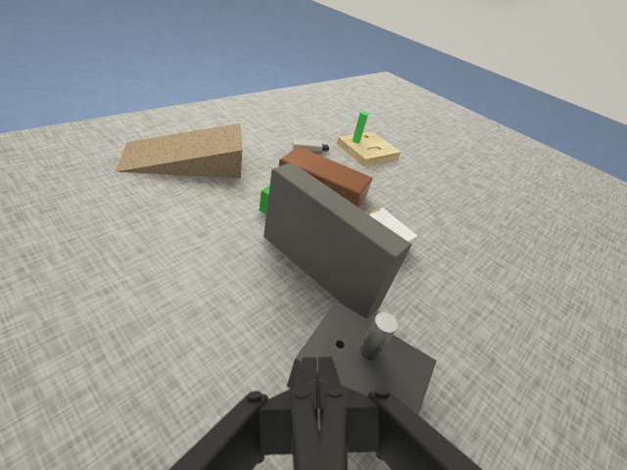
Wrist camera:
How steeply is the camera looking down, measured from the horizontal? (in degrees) 41
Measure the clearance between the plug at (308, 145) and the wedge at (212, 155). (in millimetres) 74
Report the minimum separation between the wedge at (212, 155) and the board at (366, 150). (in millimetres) 149
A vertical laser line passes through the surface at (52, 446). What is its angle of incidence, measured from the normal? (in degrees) 0
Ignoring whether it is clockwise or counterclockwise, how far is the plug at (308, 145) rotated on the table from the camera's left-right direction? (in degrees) 9
